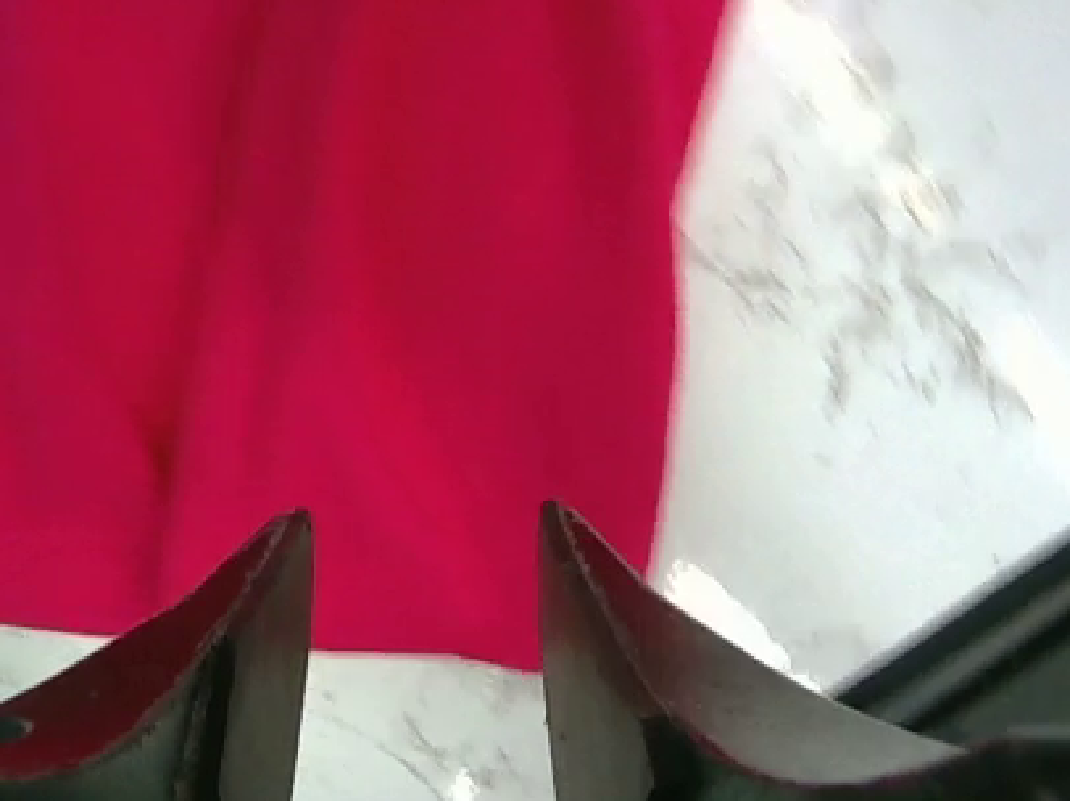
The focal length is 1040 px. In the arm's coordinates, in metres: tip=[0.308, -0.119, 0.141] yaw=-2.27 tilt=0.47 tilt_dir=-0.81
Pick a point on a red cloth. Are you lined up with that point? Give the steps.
Red cloth: at (285, 77)
Where the gripper would land: (398, 273)
Gap right in the picture ≈ -0.025 m
Gap up in the picture ≈ 0.050 m
Picture right, in the arm's axes = (cos(yaw), sin(yaw)) = (cos(-2.27), sin(-2.27)) = (-0.644, -0.765)
Picture up, in the arm's axes = (-sin(yaw), cos(yaw)) = (0.765, -0.644)
Move = gap right × picture right + gap up × picture up = -0.025 × (-0.644, -0.765) + 0.050 × (0.765, -0.644) = (0.054, -0.013) m
New position = tip + move = (0.308, -0.119) + (0.054, -0.013) = (0.362, -0.132) m
Distance to move = √(0.054² + (-0.013)²) = 0.056 m
Lined up (within 0.02 m)? 0.056 ≥ 0.02, so no
